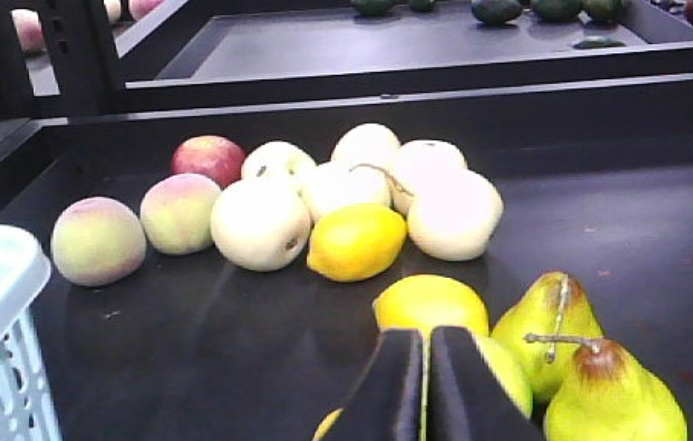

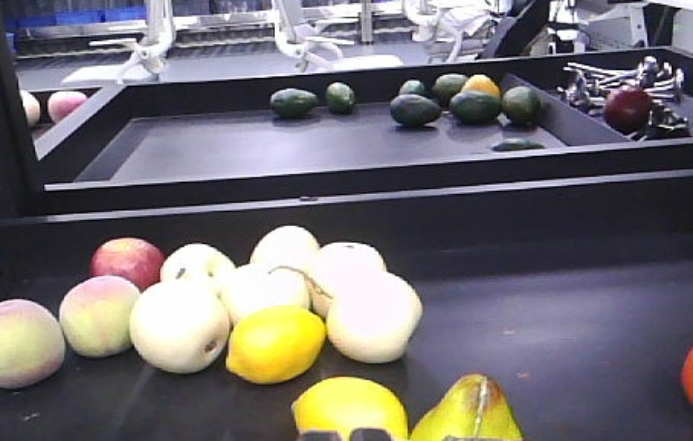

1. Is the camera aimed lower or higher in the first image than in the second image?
Lower
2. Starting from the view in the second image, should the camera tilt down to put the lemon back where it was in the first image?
Yes
